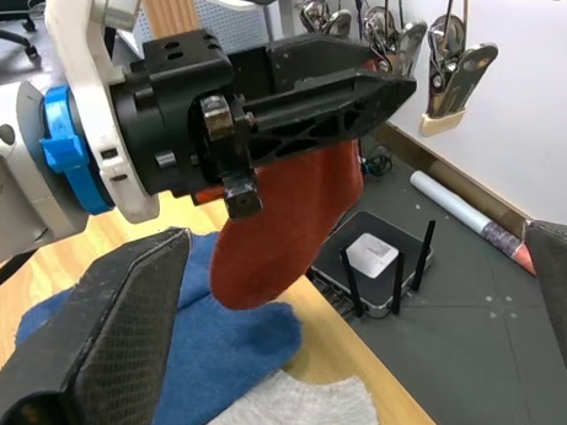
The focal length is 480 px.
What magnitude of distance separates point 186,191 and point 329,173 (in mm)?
77

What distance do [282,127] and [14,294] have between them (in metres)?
0.328

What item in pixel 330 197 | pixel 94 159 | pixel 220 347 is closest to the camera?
pixel 94 159

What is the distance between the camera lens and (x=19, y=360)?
0.064 meters

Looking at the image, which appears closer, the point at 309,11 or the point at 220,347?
the point at 309,11

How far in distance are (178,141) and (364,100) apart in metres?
0.069

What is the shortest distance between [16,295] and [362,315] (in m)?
0.778

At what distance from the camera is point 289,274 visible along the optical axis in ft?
0.959

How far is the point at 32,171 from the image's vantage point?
0.548 ft

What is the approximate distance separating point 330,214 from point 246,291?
70 mm

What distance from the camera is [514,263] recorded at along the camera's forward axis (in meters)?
1.101

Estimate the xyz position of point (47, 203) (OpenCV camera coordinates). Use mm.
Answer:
(-83, -3, 176)

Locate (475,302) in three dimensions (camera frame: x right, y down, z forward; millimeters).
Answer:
(422, 199, 1040)

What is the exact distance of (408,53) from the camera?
197mm

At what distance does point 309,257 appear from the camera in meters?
0.289

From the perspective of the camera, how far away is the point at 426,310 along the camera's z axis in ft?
3.423

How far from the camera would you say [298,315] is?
35.1 centimetres

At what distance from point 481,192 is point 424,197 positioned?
156 millimetres

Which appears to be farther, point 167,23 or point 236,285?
point 167,23

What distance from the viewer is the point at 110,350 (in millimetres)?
69

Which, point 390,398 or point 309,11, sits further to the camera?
point 390,398

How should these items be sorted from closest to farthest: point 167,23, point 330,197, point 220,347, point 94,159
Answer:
point 94,159 → point 330,197 → point 220,347 → point 167,23

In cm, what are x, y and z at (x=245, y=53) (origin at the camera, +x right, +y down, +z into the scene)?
(-1.5, -6.5, 19.4)
